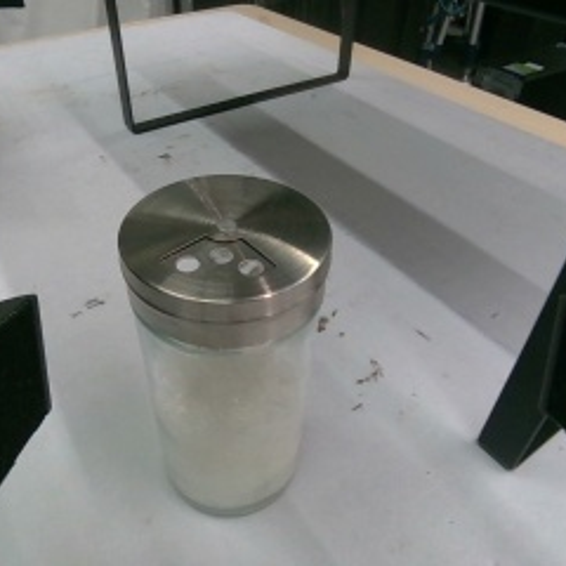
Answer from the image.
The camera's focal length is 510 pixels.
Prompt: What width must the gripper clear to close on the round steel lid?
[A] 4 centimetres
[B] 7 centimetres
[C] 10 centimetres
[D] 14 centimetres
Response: [A] 4 centimetres

